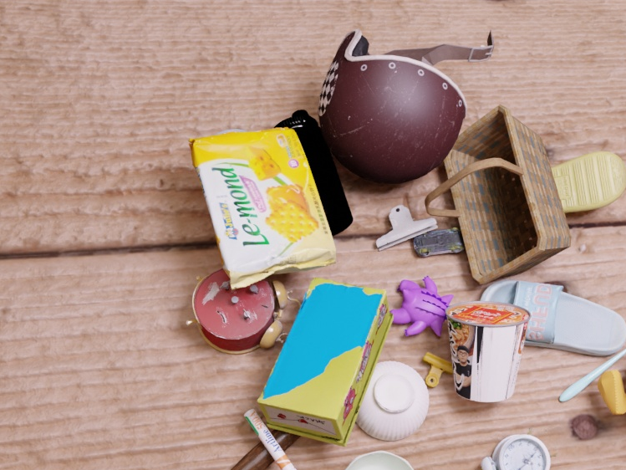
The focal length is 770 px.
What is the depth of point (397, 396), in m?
1.081
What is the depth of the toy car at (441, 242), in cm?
122.9
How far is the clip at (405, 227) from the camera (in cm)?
121.6
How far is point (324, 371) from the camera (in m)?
1.037
